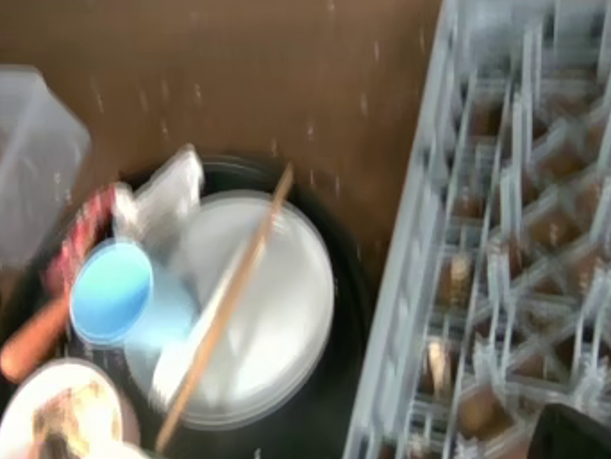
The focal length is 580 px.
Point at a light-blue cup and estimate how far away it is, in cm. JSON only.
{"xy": [161, 308], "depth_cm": 42.7}
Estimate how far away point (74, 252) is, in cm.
56.3
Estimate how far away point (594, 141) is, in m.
0.412
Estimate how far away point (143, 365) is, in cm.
48.0
